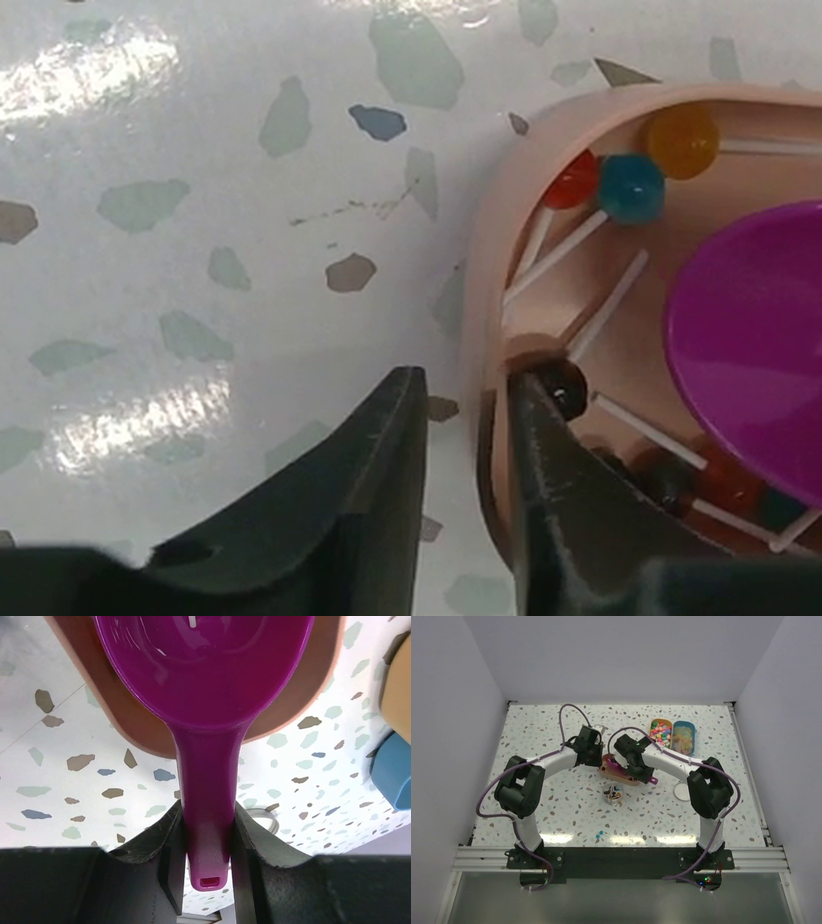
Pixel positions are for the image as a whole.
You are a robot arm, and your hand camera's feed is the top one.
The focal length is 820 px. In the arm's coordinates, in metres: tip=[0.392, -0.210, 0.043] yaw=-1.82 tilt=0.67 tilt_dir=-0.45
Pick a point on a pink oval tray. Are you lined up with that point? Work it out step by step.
Pink oval tray: pixel (493, 225)
Spot straight below the gripper: (451, 346)
Offset right in the image ≈ 0.006 m
Offset up in the image ≈ 0.027 m
Image right, in the arm's axes = (cos(yaw), sin(yaw)) = (cos(-1.82), sin(-1.82)) = (-0.247, -0.969)
Image up, in the arm's axes = (-sin(yaw), cos(yaw)) = (0.969, -0.247)
Move = offset right × image right + offset up × image up = 0.006 × (-0.247, -0.969) + 0.027 × (0.969, -0.247) = (0.025, -0.012) m
New position = tip + move = (0.392, -0.210) + (0.025, -0.012) = (0.417, -0.222) m
Distance to move = √(0.025² + (-0.012)²) = 0.028 m
Lined up (within 0.02 m)? 0.028 ≥ 0.02, so no
